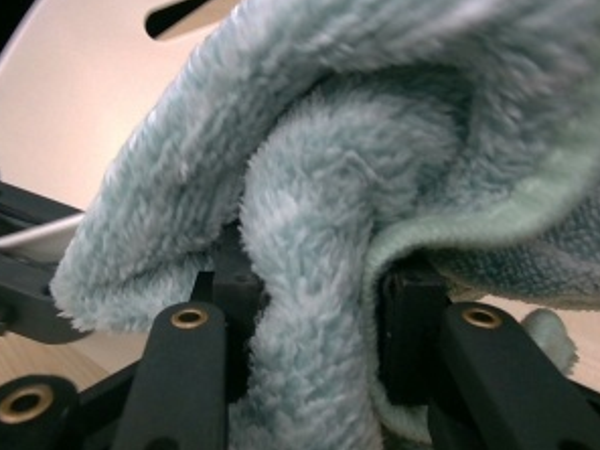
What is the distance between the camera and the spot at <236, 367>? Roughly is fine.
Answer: 3 in
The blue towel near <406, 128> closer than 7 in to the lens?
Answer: yes
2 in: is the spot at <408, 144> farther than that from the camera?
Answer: yes
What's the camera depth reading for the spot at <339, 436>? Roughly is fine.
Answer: 3 in
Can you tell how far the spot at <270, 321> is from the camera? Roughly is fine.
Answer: 3 in
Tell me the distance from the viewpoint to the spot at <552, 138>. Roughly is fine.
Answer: 3 in
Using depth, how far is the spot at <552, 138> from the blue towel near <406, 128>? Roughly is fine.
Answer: 1 in
